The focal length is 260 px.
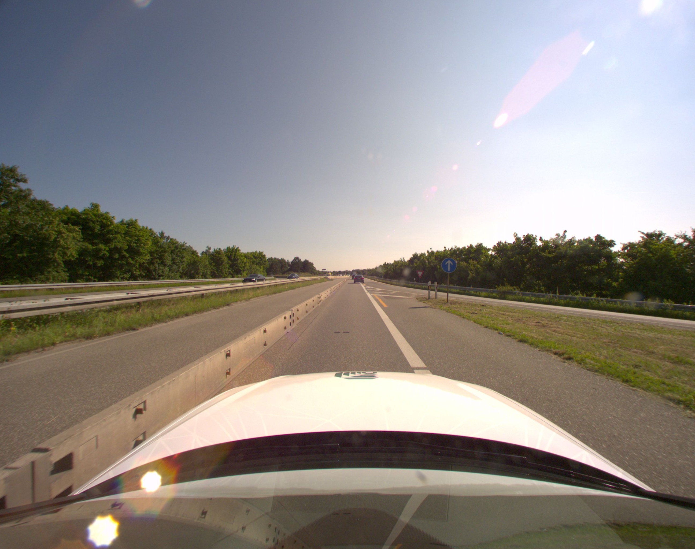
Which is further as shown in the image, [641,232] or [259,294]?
[641,232]

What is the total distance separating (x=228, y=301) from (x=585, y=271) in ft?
96.4

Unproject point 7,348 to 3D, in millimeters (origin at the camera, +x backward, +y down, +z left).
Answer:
(-5050, 1443, 6687)

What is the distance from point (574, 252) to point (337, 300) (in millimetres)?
21160

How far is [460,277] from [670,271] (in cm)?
1912

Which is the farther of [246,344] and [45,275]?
[45,275]

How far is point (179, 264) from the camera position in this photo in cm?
3831

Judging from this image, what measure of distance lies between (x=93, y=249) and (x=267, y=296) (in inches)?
784

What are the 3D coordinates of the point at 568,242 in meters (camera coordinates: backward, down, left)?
(-22.80, -2.62, -18.93)

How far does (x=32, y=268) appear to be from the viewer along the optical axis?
20732 mm

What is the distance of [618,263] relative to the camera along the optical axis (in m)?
19.9

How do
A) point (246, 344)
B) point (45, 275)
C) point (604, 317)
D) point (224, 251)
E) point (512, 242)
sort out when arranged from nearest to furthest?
point (246, 344) < point (604, 317) < point (45, 275) < point (512, 242) < point (224, 251)

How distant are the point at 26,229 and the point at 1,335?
74.6ft

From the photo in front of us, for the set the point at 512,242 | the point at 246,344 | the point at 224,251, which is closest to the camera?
the point at 246,344

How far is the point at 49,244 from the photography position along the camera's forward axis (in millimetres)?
21183

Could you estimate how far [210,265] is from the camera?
48427mm

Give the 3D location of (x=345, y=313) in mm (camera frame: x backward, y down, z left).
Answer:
(-10059, 1537, 276)

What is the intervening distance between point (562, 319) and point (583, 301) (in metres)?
10.4

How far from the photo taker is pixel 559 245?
24.7m

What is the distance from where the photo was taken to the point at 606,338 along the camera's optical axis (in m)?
6.00

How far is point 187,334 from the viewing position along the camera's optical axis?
679 cm

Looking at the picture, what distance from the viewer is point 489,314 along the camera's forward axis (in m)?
9.51

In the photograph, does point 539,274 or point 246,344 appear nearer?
point 246,344
